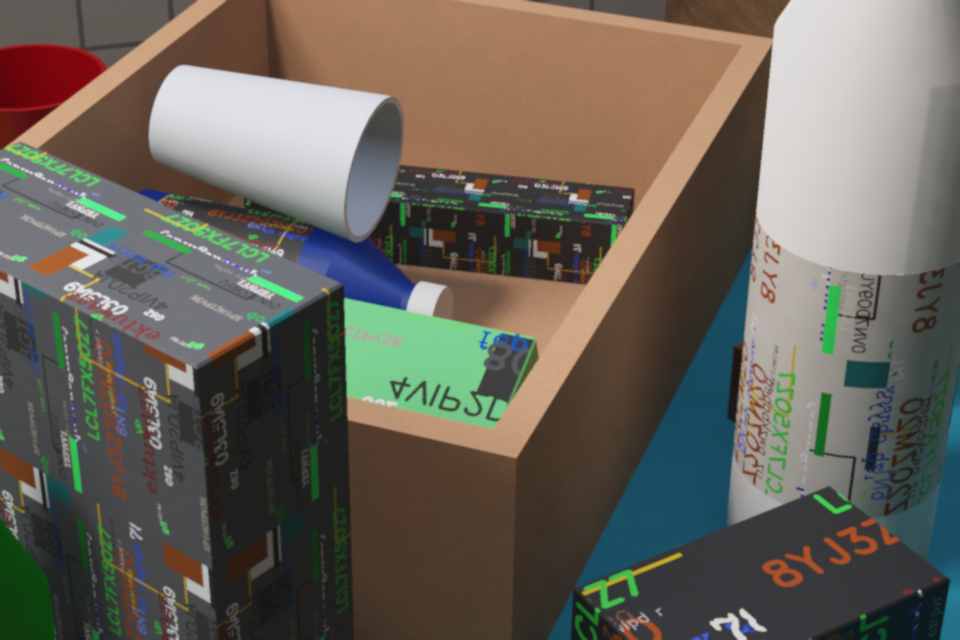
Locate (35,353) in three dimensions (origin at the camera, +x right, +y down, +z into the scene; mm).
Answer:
(-134, 10, 590)

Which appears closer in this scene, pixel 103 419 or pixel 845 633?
pixel 103 419

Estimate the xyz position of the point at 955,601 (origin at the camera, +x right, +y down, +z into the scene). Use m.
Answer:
(0.198, 0.117, 0.814)

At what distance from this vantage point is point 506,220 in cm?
101.4

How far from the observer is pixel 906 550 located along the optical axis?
0.72 metres

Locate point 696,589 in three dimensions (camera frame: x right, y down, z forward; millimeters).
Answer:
(77, 96, 697)

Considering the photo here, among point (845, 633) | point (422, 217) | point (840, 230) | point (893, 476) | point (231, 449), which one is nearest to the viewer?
point (231, 449)

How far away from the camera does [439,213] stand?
1.02 meters

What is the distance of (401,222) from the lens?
1027 millimetres

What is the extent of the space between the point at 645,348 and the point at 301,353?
1.022 feet

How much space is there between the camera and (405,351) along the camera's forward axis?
809 millimetres

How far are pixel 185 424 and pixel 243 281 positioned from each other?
0.05m

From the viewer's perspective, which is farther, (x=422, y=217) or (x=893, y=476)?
(x=422, y=217)

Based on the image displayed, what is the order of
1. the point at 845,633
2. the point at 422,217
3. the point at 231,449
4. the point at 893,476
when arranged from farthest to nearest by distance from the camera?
the point at 422,217 > the point at 893,476 > the point at 845,633 > the point at 231,449

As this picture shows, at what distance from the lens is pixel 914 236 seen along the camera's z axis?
2.386ft

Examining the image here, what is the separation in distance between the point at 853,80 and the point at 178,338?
0.28 meters

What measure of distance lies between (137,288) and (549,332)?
17.04 inches

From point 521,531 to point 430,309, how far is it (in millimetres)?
220

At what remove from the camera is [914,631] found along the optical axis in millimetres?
707

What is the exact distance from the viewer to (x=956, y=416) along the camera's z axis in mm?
931

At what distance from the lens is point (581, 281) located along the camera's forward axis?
40.34 inches

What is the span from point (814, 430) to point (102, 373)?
0.32 m

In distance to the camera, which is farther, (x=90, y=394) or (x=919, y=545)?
(x=919, y=545)
